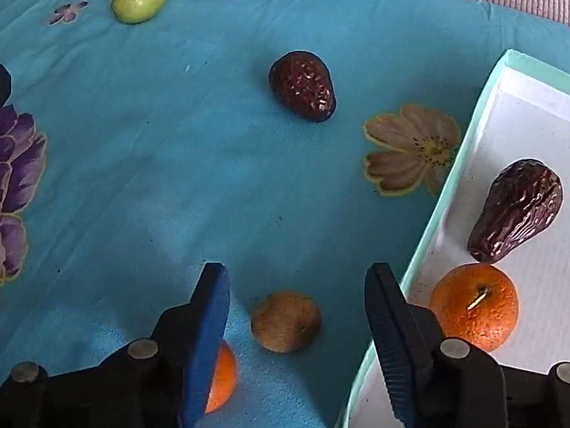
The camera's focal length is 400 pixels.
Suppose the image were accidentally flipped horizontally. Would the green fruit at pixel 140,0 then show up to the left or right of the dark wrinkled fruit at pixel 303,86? right
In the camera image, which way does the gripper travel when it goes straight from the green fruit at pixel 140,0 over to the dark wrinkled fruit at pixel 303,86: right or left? right
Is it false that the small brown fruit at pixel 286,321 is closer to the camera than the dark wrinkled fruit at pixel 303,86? no
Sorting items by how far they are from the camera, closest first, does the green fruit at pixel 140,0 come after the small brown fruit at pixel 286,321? yes
